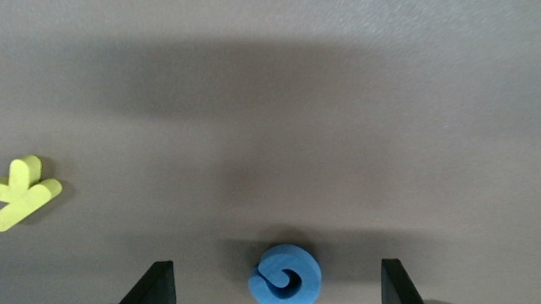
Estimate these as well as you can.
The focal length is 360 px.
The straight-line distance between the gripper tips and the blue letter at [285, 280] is 0.6 cm.
